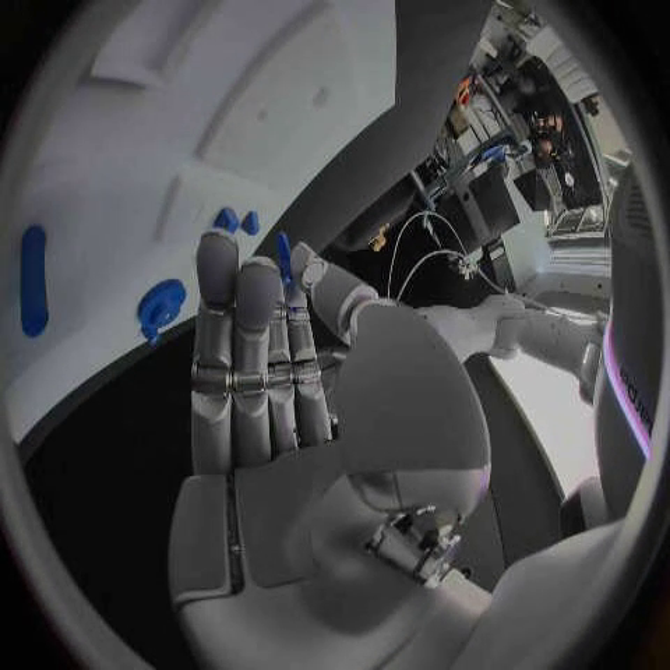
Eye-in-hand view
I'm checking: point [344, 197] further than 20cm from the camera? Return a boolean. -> true
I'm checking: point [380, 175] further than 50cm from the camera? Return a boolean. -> false
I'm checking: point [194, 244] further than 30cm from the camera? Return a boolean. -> false
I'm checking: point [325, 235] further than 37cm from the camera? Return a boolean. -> true
